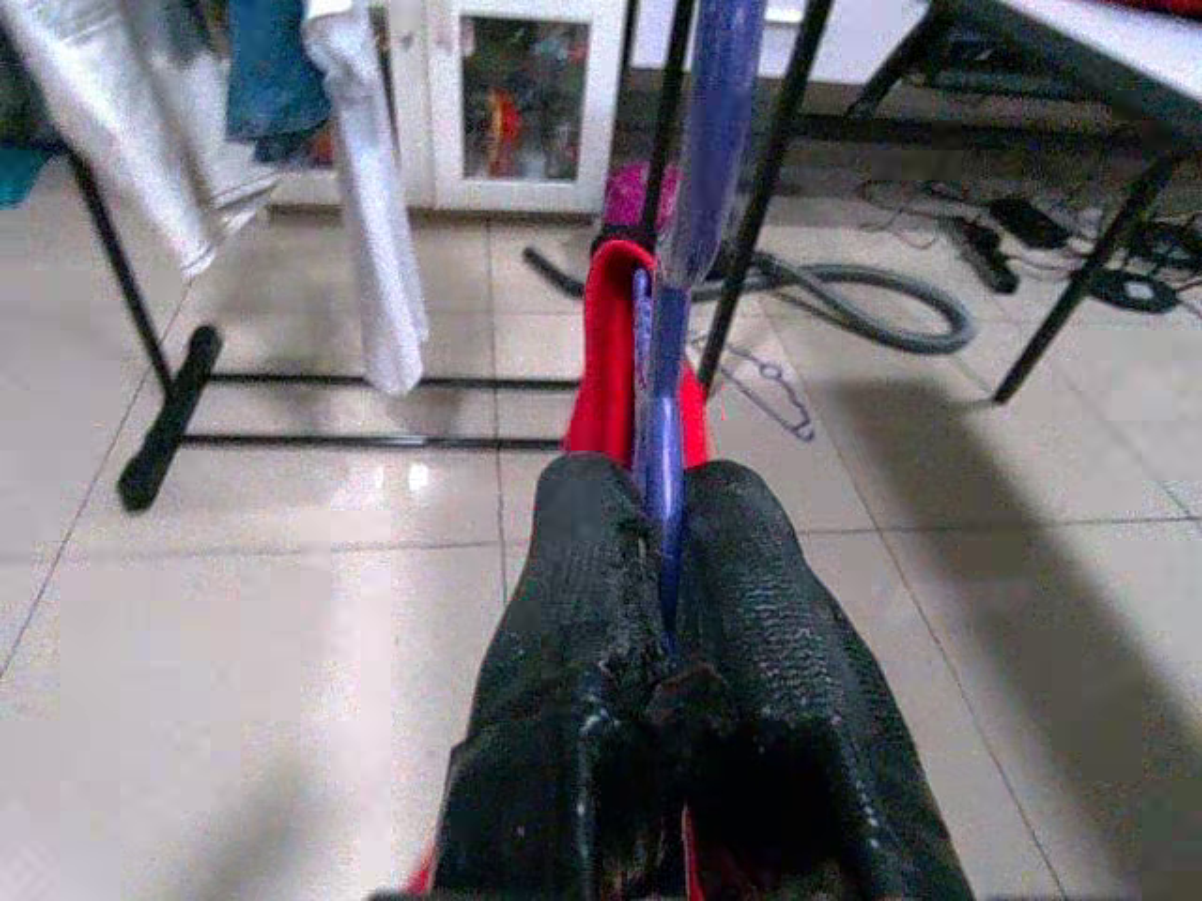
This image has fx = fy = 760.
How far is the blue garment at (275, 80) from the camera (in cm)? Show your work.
Physical size ≈ 7.6 cm
Opposite edges: (230, 80), (322, 80)
Apparent size = 322 − 230 = 92 px
Depth = focal length × physical size / apparent size = 760 × 7.6 / 92 = 62.8 cm
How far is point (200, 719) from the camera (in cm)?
79.3
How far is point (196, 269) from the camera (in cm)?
74.6
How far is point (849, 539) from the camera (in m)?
1.057
